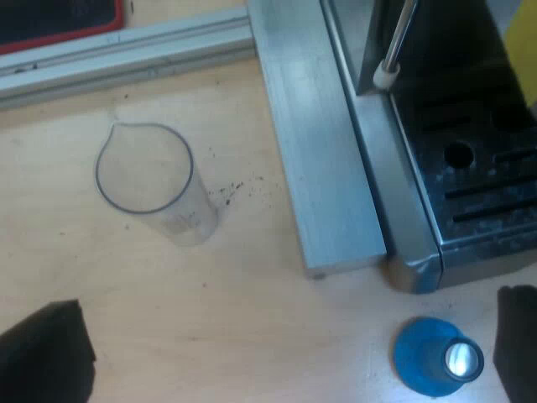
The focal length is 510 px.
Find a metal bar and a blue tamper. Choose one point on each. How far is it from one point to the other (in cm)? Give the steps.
Metal bar: pixel (323, 159), depth ≈ 32.6 cm
Blue tamper: pixel (436, 357), depth ≈ 28.5 cm
Gap in the image plane ≈ 12.9 cm
Depth gap = 32.6 − 28.5 = 4.1 cm
Distance = √(gap in the image plane² + depth gap²) = √(12.9² + 4.1²) = 13.5 cm
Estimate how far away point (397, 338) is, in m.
0.343
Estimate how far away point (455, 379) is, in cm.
27.4
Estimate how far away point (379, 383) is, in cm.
33.8
